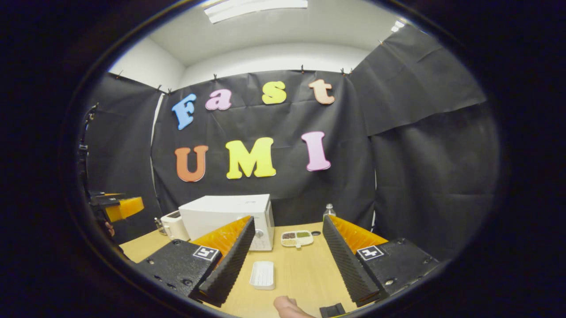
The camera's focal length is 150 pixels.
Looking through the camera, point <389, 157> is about 0.68 meters away.
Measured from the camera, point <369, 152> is 0.85 meters away.
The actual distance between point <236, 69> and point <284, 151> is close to 1.01 meters.
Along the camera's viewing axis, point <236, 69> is 1.00 meters out.
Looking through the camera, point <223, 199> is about 0.70 meters away.
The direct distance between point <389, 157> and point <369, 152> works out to 0.18 meters.
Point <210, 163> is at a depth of 0.91 meters.
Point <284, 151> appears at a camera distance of 0.94 meters.
